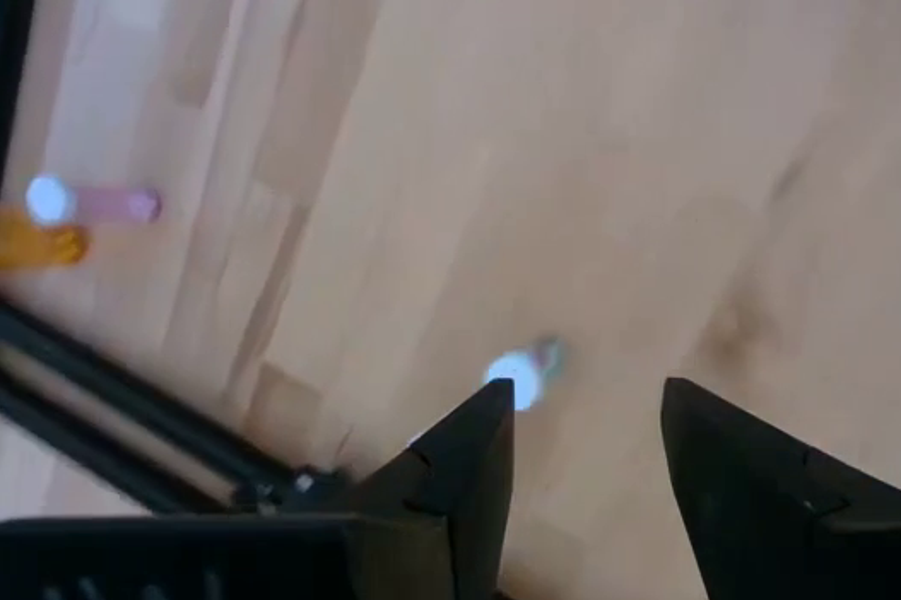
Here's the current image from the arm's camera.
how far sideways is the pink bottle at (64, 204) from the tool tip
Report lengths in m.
Laterally, the pink bottle at (64, 204) lies away from the gripper tips by 0.276 meters left.
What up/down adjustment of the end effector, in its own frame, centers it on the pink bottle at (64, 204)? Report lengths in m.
The gripper's vertical error to the pink bottle at (64, 204), expressed in its own frame, is 0.008 meters up.
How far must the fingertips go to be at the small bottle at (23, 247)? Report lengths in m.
The small bottle at (23, 247) lies roughly 0.417 meters from the fingertips.
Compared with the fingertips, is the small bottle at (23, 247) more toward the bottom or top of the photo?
The small bottle at (23, 247) is nearer the top of the photo than the fingertips.
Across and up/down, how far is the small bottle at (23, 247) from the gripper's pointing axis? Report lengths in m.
In the tool frame, pointing the fingers straight at the small bottle at (23, 247) calls for a shift of 0.337 meters left and 0.024 meters down.
